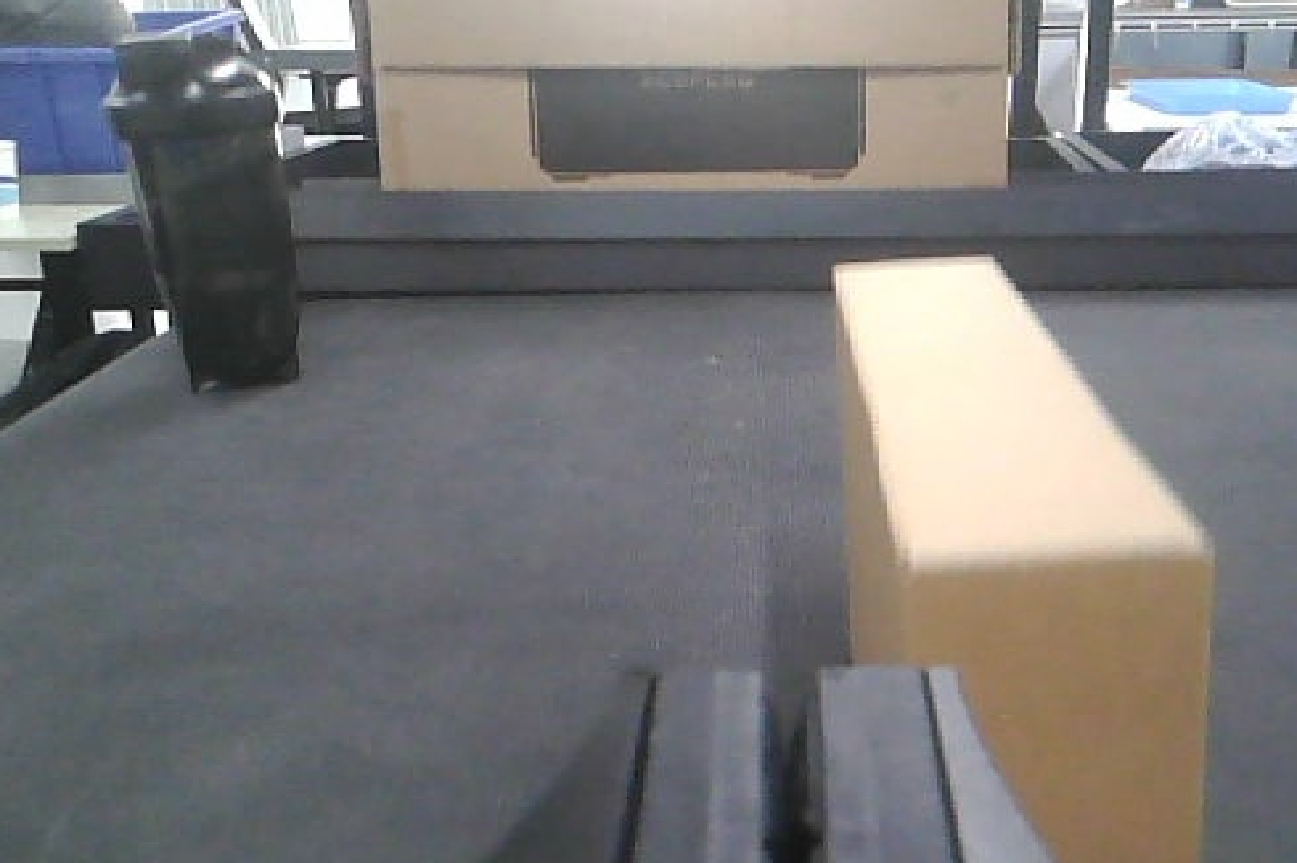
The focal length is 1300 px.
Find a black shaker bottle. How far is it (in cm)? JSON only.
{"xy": [213, 199], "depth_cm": 72.8}
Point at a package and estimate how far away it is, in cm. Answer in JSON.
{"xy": [1007, 464], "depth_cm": 26.4}
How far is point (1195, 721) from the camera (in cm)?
23.6
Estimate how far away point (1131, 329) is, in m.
0.896
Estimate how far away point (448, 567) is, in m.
0.550
